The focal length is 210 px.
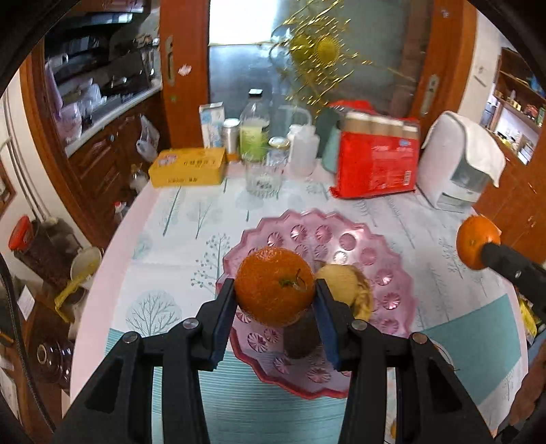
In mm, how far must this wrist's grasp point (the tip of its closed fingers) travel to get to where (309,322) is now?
131

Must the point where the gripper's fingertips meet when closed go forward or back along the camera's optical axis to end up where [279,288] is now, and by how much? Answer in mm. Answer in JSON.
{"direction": "back", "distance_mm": 33}

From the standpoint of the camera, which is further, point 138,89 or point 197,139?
point 138,89

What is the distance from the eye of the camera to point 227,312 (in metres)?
0.092

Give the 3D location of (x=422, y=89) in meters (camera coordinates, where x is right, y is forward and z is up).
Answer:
(0.461, 0.400, 0.432)

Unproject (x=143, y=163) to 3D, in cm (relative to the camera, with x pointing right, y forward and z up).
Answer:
(-104.2, 141.1, 55.5)

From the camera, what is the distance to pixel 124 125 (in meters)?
1.092

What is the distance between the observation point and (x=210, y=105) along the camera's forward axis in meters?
0.475

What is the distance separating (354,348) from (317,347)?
182 millimetres

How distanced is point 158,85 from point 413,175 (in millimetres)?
2116

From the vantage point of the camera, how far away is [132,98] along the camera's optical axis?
3.816 ft

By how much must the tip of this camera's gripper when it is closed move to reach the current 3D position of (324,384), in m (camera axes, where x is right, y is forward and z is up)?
(0.058, 0.048, -0.132)

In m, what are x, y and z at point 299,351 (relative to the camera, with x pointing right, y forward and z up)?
(0.032, 0.211, -0.137)

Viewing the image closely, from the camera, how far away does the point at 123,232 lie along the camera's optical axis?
0.363m

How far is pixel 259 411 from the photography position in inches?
7.74

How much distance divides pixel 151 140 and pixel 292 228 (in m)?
1.664

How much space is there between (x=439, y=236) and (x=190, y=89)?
77.7cm

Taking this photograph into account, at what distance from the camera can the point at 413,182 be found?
493 millimetres

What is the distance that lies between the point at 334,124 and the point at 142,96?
5.309ft

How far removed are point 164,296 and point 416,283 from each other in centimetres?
46.2

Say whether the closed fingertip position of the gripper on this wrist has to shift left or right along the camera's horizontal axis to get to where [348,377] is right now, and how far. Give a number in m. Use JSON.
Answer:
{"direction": "right", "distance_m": 0.089}

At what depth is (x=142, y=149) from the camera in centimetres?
129.6

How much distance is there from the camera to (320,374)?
20.0cm

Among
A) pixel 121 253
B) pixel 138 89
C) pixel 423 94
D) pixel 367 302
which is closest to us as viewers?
pixel 367 302

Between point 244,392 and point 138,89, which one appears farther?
point 138,89

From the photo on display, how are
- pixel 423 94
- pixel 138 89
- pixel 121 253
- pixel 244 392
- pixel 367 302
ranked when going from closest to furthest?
pixel 244 392
pixel 367 302
pixel 121 253
pixel 423 94
pixel 138 89

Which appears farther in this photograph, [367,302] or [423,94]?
[423,94]
